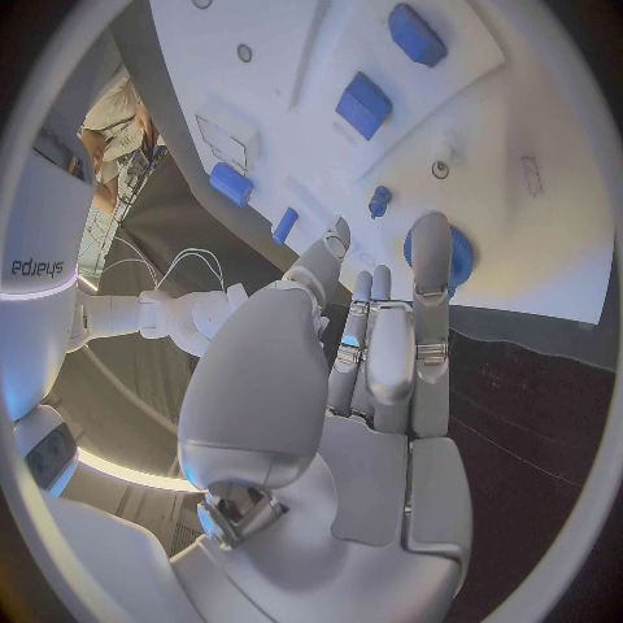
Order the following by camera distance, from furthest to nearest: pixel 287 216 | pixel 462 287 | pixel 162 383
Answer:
pixel 162 383 → pixel 287 216 → pixel 462 287

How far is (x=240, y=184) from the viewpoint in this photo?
0.687ft

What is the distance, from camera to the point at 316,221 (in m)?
0.21

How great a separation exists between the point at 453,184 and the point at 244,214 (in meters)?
0.43

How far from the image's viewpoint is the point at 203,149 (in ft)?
0.65

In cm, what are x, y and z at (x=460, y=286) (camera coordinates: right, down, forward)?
(14.5, -2.2, 14.2)

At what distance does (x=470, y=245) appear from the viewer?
3.90 inches

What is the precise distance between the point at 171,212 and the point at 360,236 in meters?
1.20

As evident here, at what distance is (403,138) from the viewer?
7.3 cm

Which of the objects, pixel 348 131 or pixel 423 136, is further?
pixel 348 131

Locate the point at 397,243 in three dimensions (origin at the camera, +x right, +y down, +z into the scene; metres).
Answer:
(0.083, -0.057, 0.163)

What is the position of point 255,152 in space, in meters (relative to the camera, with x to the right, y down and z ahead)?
(-0.063, -0.133, 0.148)

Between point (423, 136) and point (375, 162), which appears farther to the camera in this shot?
point (375, 162)

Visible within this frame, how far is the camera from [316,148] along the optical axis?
117mm

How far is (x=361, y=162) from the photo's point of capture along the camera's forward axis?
10.6 cm

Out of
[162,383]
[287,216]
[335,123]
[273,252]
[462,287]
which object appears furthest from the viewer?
[162,383]

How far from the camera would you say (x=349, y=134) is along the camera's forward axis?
9.0 centimetres

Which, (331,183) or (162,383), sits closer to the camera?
(331,183)

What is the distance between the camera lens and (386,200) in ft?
0.39

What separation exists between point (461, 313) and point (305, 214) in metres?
0.23

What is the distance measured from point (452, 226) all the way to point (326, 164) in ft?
0.35

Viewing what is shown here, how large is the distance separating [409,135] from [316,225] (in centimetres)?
15.5

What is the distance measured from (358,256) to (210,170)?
0.29 m
